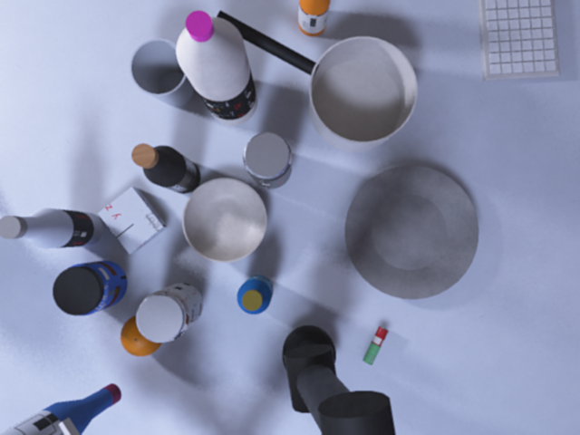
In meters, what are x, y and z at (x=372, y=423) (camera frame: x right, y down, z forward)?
(0.073, 0.181, 0.420)

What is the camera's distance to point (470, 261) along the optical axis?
81.6 cm

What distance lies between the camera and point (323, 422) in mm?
436

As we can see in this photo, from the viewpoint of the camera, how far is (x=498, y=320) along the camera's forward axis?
2.731ft

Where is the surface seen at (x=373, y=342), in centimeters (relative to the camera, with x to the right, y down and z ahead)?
(14.3, 21.2, 81.7)

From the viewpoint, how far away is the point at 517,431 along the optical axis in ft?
2.71

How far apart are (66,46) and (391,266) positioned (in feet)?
2.27

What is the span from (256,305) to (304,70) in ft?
1.23

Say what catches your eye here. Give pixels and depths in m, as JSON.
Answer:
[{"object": "bottle", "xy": [167, 168], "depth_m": 0.671}, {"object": "jar", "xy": [169, 312], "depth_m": 0.696}]

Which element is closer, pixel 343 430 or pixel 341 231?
pixel 343 430

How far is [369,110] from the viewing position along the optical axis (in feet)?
2.76

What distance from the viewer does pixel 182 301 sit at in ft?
2.35

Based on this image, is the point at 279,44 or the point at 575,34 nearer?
the point at 279,44

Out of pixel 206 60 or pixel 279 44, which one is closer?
pixel 206 60

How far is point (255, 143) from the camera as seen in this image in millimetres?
701

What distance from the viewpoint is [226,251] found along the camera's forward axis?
2.709ft

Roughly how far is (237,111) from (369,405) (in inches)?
19.57

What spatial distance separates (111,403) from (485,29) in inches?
33.92
